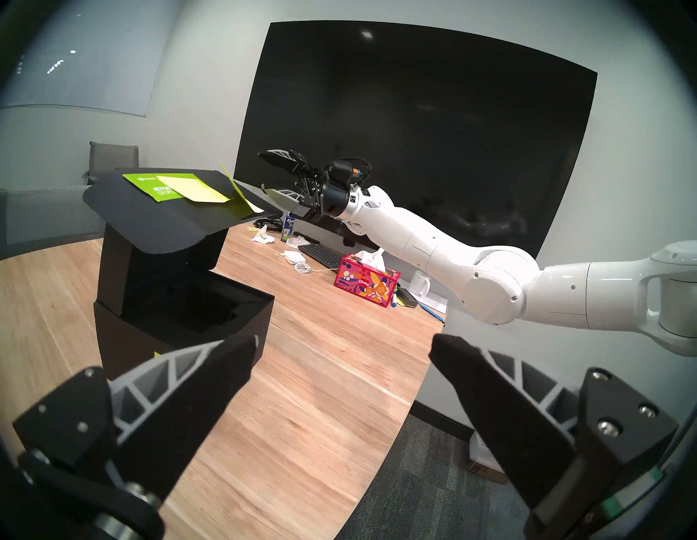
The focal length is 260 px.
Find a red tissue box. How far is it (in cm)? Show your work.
Position in the image: (365, 281)
Endpoints: (337, 269), (394, 290)
Size in the image = sqrt((394 - 337)**2 + (290 - 269)**2) = 61 px
True size ~ 23.2 cm
Depth = focal length * true size / size in the image = 260 * 23.2 / 61 = 98.9 cm
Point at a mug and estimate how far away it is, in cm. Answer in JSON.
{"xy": [421, 282], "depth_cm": 120.3}
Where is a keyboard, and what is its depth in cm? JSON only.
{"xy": [320, 257], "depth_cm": 131.0}
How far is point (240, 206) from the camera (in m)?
0.37
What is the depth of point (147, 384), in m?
0.07
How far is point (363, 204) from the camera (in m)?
0.53
